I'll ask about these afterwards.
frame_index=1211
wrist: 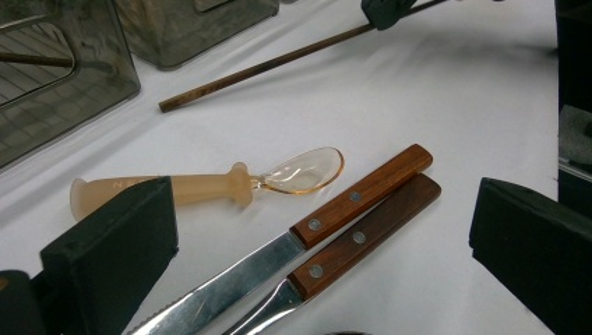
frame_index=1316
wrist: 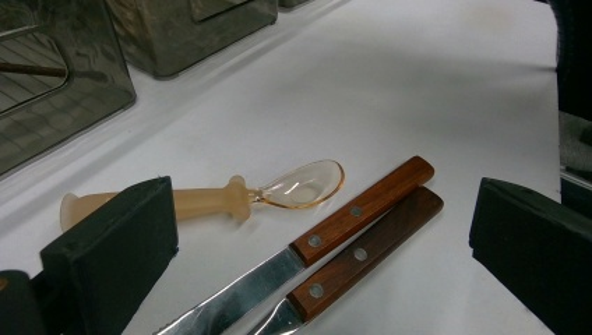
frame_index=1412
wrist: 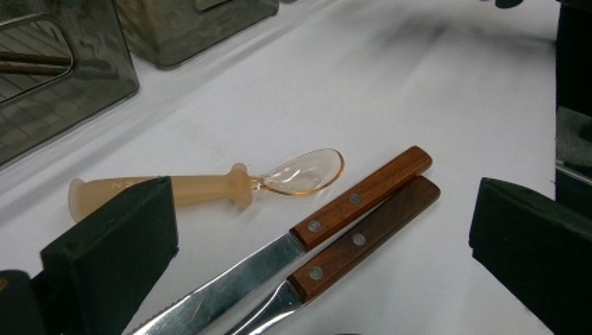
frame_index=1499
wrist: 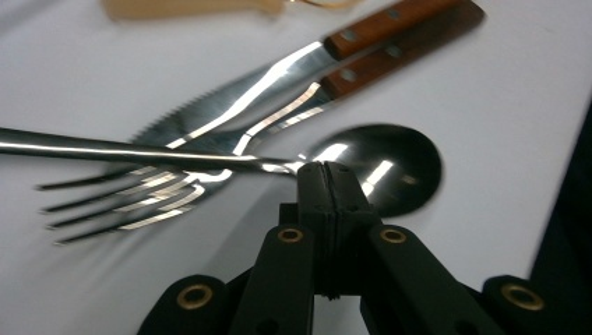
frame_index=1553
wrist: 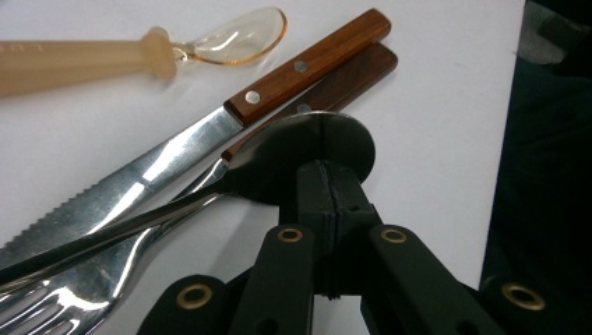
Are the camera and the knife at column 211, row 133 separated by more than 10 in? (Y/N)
N.
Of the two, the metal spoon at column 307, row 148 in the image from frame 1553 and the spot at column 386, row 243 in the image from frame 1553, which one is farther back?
The metal spoon at column 307, row 148 in the image from frame 1553.
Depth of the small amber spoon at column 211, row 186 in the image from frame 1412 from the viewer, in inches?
5.9 in.
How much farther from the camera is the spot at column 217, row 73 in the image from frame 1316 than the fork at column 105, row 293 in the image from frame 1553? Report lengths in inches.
5.8 in.
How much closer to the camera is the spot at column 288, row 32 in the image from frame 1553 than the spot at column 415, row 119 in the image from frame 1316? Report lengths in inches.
2.8 in.
